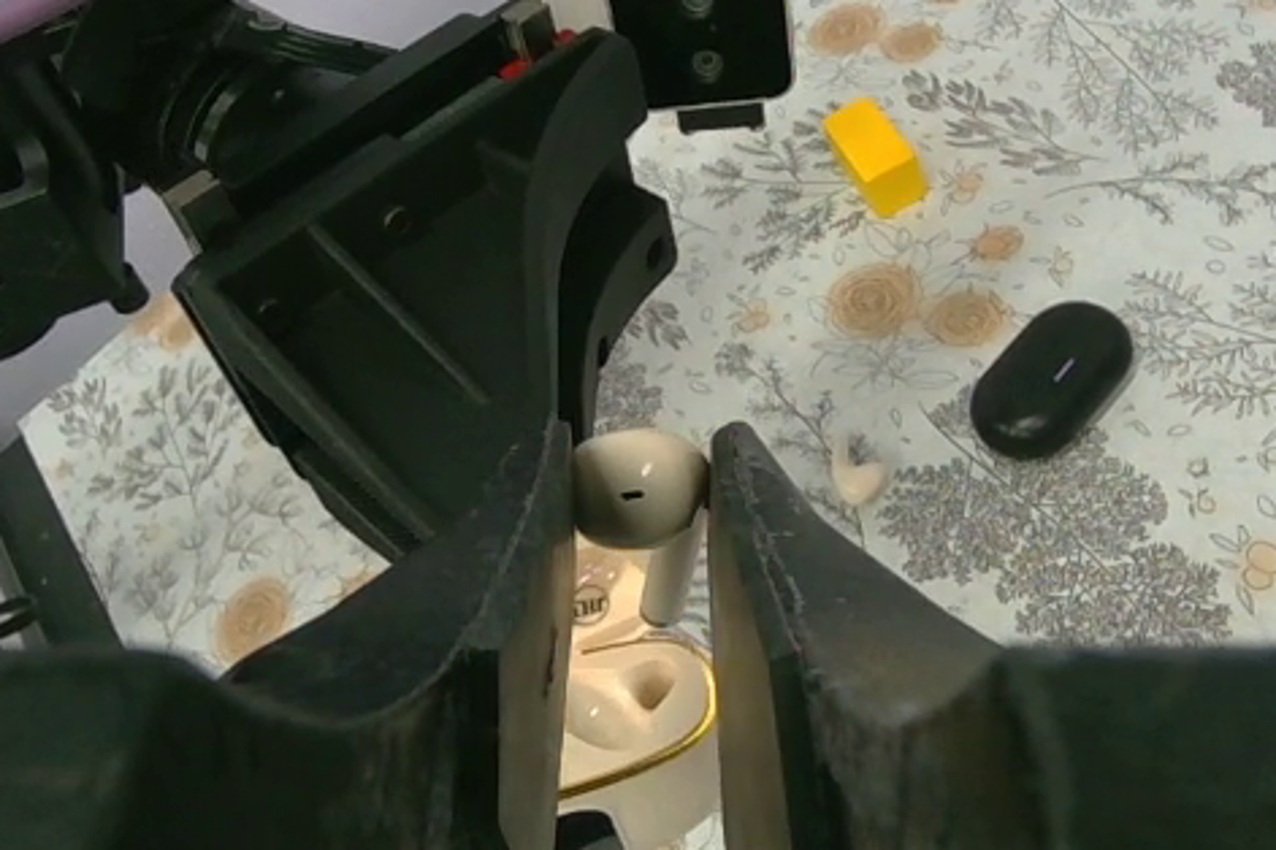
the black glossy oval pebble how wide
0.038m.
What's the distance to the small yellow block from the camera position?
0.515m.
what length is the black glossy oval pebble
0.065m.
